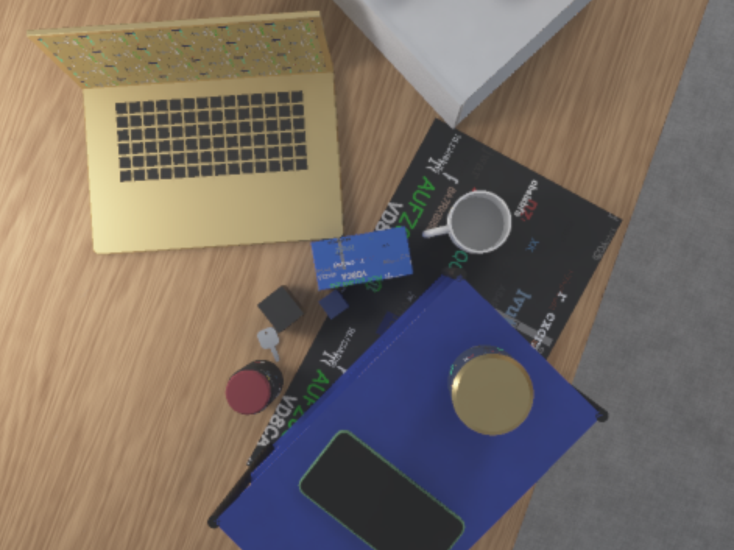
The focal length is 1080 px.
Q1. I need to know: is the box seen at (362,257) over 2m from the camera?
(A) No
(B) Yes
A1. A

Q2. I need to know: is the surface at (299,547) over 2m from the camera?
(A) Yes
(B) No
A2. B

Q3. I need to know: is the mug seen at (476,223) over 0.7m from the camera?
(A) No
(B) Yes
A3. B

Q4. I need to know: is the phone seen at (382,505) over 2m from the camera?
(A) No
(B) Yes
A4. A

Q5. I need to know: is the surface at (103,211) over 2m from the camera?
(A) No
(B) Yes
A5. A

